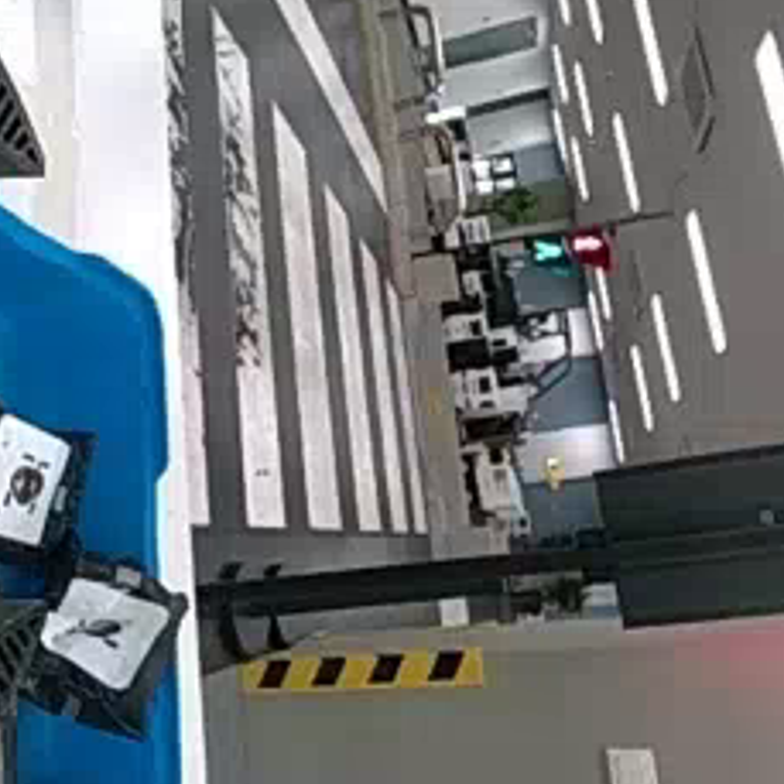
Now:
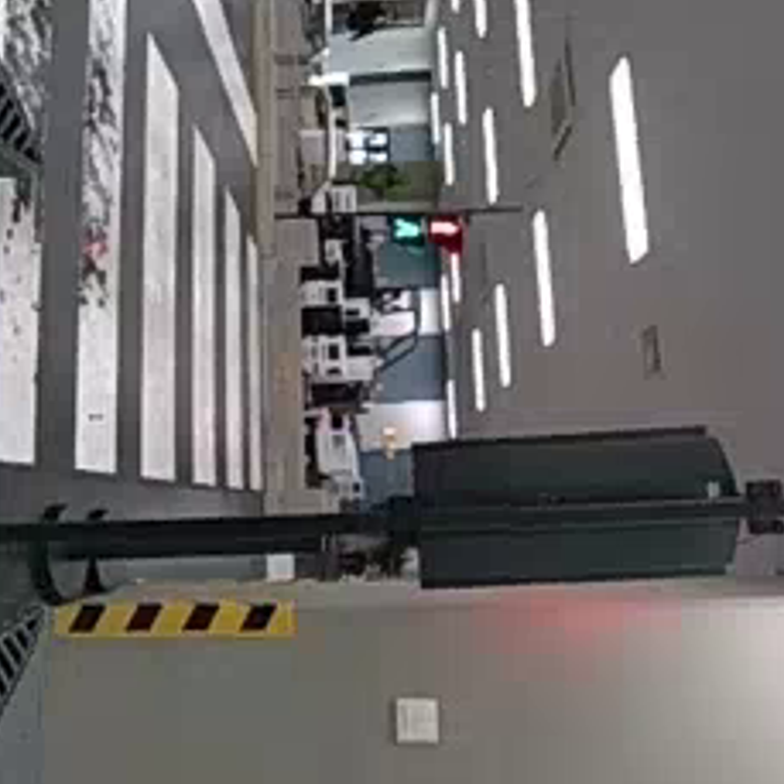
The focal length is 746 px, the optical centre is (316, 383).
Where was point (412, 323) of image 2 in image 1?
[563, 346]
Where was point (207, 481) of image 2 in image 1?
[373, 527]
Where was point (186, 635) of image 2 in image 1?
[372, 687]
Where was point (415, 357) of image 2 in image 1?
[571, 381]
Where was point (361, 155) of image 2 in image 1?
[488, 184]
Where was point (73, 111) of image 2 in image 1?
[214, 186]
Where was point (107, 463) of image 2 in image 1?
[277, 518]
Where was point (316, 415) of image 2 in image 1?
[473, 452]
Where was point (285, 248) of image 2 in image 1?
[424, 286]
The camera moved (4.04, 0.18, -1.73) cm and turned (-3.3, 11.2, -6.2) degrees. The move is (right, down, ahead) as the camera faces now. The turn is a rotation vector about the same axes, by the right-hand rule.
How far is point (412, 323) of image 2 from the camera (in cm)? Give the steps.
In image 1: (563, 346)
Lens distortion: small
Without the rotation = (563, 346) rotated by (3.3, -11.2, 6.2) degrees = (415, 323)
Disparity in x = 415 − 412 = 3 px, too small to triangulate
Depth ≈ 874.0 cm
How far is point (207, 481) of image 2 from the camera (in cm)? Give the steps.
In image 1: (373, 527)
Lens distortion: small
Without the rotation = (373, 527) rotated by (3.3, -11.2, 6.2) degrees = (213, 481)
Disparity in x = 213 − 207 = 6 px, too small to triangulate
Depth ≈ 465.3 cm
